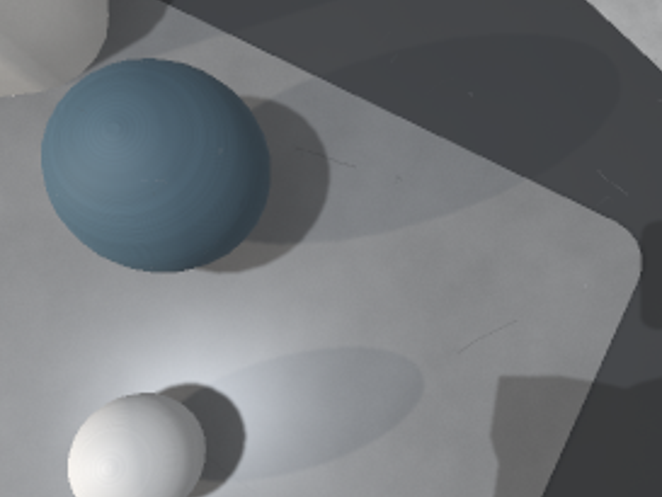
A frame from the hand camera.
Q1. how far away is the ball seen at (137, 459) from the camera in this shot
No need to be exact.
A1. about 18 cm

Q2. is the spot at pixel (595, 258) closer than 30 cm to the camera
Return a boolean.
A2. true

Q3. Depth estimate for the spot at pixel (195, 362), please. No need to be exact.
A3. about 22 cm

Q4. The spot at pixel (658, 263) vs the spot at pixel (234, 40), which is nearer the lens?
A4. the spot at pixel (658, 263)

